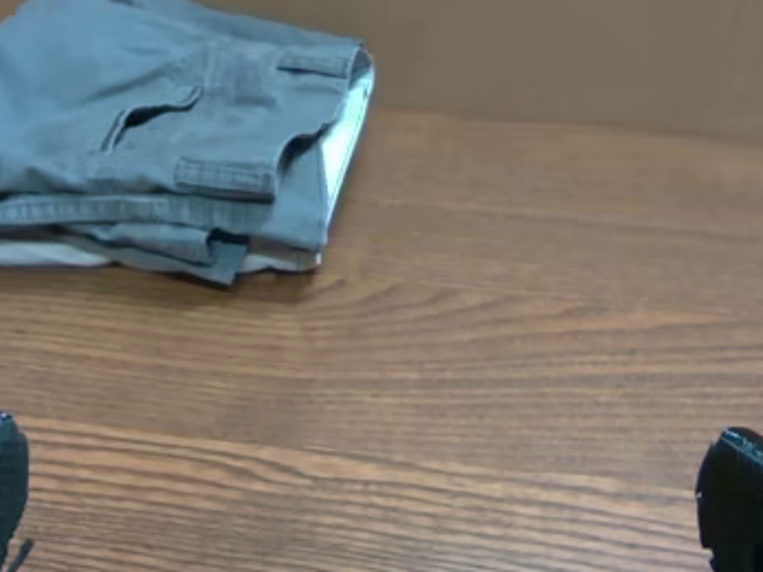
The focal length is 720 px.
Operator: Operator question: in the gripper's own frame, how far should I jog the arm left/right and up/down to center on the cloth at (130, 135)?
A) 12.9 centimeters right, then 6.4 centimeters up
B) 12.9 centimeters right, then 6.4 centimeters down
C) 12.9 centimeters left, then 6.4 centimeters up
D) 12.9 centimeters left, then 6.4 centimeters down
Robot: D
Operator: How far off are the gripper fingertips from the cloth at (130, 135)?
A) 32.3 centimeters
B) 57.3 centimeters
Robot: A
